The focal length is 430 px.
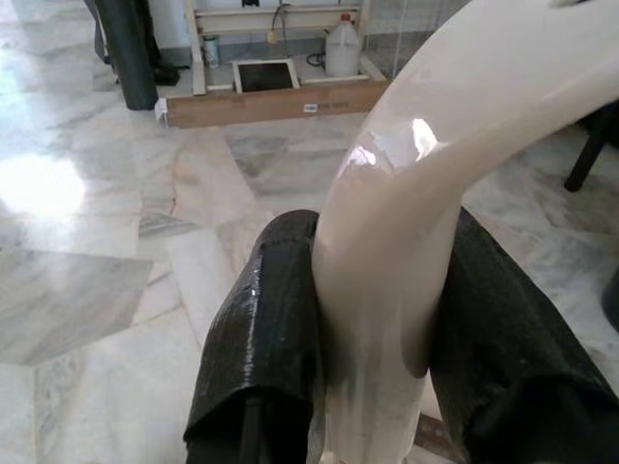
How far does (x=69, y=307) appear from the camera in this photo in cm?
96.1

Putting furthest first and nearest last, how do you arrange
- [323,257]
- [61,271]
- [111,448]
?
[61,271] > [111,448] > [323,257]

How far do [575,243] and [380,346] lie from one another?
127.0 cm

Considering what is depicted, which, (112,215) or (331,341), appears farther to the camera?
(112,215)

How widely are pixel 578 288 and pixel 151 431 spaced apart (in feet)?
3.220

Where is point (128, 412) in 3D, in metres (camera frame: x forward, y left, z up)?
(0.793, 0.335, -0.334)

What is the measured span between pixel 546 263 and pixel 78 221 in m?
1.240

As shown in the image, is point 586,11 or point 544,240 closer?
point 586,11

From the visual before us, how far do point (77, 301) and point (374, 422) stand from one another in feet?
3.427

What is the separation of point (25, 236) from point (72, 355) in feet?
1.435

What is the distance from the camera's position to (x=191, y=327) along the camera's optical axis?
3.028 feet

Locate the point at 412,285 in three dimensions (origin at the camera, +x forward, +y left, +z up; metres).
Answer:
(0.062, -0.015, -0.008)

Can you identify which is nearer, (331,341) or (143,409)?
(331,341)

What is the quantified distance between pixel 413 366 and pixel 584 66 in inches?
2.32

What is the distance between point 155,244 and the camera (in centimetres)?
110.9

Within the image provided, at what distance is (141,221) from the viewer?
1171 mm

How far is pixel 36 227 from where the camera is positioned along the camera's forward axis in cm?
115.5

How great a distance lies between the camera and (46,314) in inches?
37.30

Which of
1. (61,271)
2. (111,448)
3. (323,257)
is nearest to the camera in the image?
(323,257)

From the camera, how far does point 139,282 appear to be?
3.325 ft

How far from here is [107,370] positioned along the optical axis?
2.795 ft

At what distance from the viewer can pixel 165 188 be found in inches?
50.52

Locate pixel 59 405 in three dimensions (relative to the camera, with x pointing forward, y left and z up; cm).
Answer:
(80.4, 46.7, -32.4)
